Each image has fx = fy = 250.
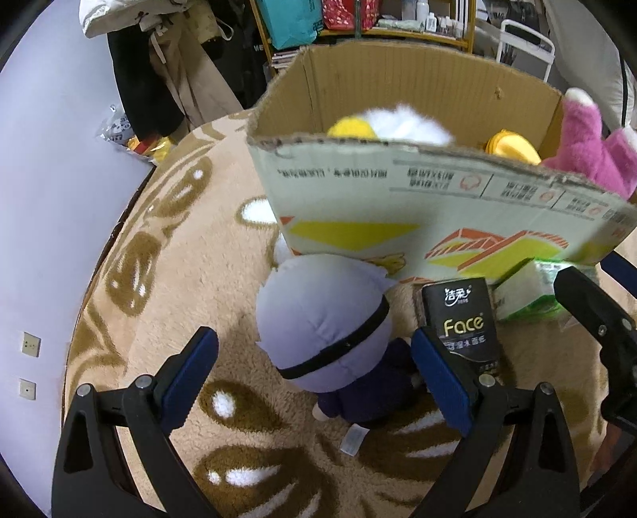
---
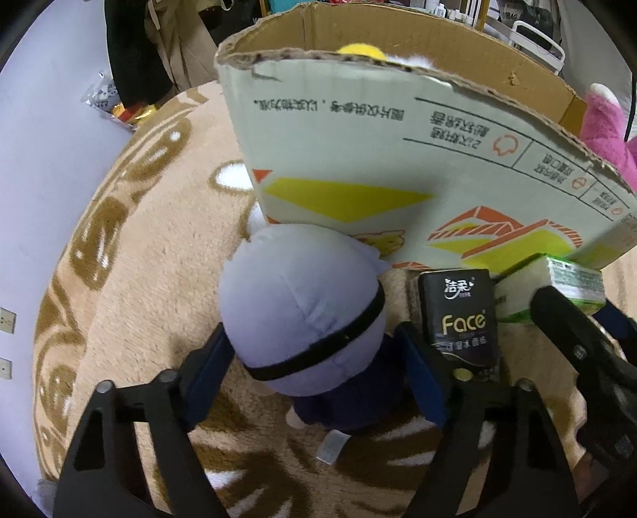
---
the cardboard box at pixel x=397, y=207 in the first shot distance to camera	9 centimetres
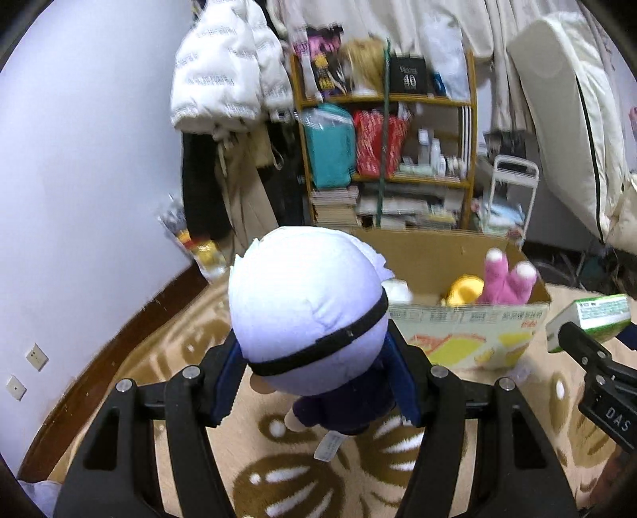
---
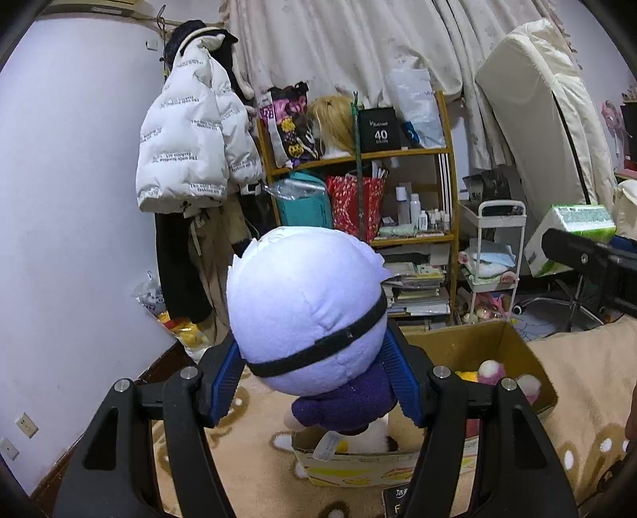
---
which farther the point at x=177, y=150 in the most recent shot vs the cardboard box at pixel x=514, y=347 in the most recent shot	the point at x=177, y=150 in the most recent shot
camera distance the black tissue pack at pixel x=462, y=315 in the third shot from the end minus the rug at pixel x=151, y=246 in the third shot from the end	-5 centimetres
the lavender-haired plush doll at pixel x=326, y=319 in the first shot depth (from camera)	10 centimetres
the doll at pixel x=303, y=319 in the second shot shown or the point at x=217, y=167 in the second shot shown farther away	the point at x=217, y=167 in the second shot shown
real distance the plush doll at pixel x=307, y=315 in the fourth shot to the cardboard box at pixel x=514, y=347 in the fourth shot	28 centimetres
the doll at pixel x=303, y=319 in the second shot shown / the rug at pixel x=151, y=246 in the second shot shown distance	14 centimetres
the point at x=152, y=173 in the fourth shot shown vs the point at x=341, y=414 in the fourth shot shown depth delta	44 centimetres
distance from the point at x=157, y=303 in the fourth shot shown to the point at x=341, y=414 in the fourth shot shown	102 centimetres
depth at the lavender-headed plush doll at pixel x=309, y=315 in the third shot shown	8 centimetres
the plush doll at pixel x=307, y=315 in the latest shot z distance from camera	8 centimetres
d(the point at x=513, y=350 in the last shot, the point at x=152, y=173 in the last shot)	82 centimetres
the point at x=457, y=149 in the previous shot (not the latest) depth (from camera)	92 centimetres
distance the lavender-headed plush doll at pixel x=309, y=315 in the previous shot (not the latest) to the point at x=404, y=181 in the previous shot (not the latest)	95 centimetres
